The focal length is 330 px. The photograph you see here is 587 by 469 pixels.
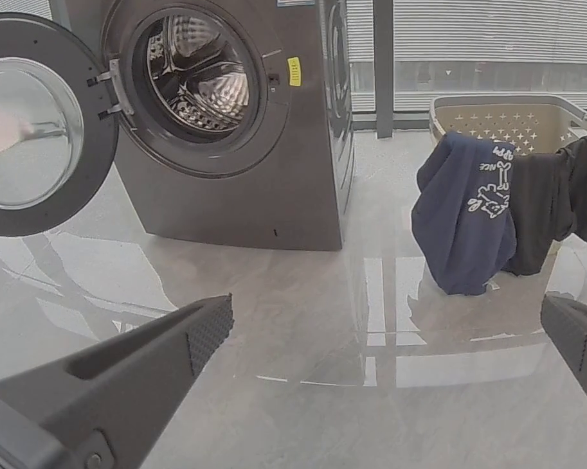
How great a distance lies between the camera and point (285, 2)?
47.8 centimetres

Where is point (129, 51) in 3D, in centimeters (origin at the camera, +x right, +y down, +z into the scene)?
(-36.9, -35.6, 62.7)

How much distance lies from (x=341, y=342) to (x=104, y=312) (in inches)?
23.29

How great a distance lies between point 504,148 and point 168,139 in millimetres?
717

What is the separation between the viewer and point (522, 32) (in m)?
0.966

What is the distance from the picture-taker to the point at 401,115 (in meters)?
1.308

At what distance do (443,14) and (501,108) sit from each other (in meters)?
0.637

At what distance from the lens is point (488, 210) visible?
551 mm

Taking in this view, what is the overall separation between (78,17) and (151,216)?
0.545 m

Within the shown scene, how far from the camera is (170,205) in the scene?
0.904 meters

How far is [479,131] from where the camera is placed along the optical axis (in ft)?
2.419

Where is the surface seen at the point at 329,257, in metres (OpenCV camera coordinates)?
(0.090, 0.060, 0.882)

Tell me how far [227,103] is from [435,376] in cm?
87.1

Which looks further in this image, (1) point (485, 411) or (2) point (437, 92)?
(2) point (437, 92)

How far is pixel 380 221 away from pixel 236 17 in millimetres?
652

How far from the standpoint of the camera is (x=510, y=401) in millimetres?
526

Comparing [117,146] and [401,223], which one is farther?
[401,223]

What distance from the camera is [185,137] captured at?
77.0 centimetres

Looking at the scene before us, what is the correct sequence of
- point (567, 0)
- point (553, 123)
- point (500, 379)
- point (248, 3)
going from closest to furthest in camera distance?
point (248, 3) → point (500, 379) → point (553, 123) → point (567, 0)

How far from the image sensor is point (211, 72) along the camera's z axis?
2.974 ft

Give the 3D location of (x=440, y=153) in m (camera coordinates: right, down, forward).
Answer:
(0.271, -0.142, 0.568)

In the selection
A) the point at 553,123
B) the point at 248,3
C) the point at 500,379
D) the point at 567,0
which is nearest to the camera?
the point at 248,3
